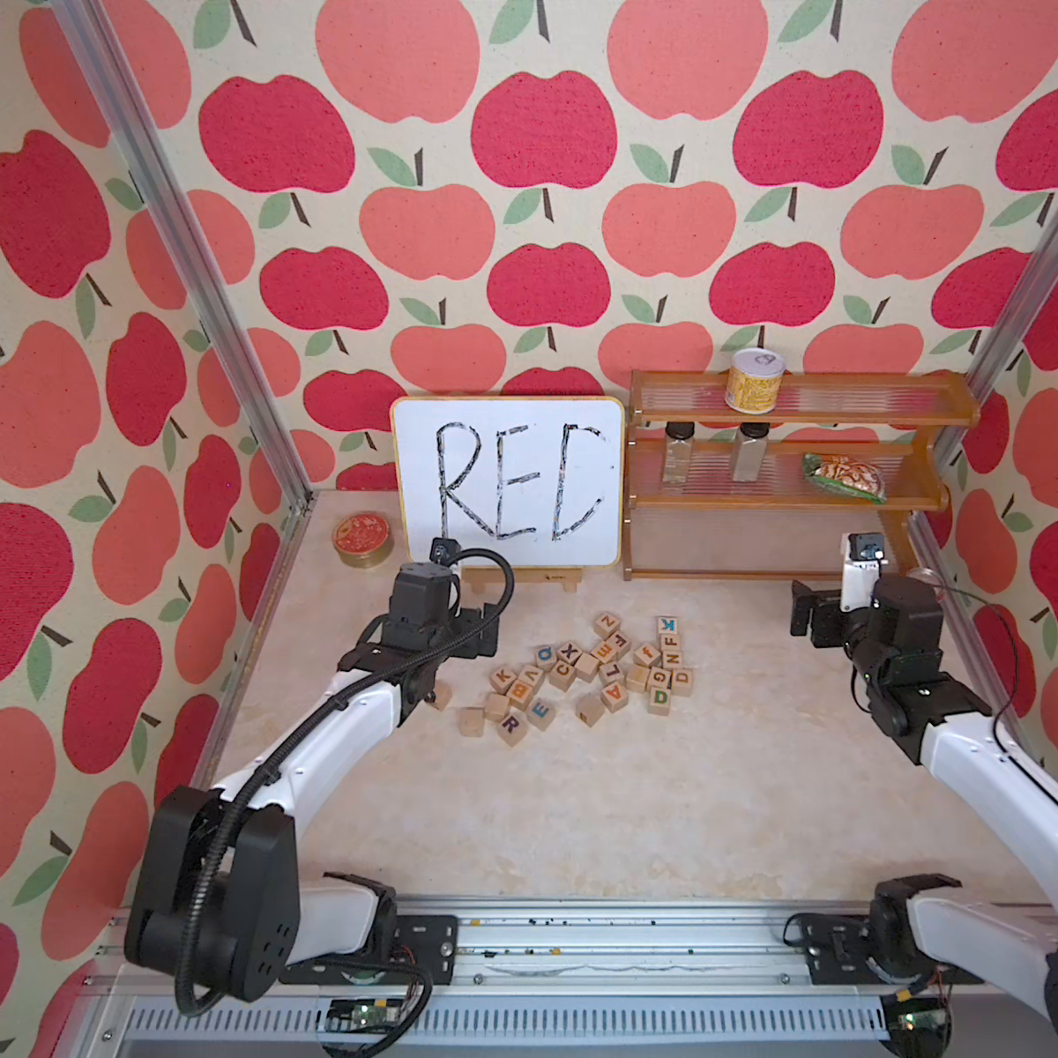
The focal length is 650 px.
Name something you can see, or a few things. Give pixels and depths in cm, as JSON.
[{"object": "green snack packet", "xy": [861, 479], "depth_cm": 96.2}, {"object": "yellow white-lidded can", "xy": [749, 392], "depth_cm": 90.3}, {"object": "wooden two-tier shelf", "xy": [836, 481], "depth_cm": 97.2}]
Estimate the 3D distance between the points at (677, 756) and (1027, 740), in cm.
54.0
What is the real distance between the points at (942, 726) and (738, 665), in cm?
43.4
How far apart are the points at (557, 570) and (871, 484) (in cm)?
49.7
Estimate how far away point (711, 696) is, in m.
0.967
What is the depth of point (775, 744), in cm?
92.0
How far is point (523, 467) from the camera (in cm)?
97.9
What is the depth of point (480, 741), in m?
0.922
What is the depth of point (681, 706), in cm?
94.8
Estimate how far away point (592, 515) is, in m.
1.015
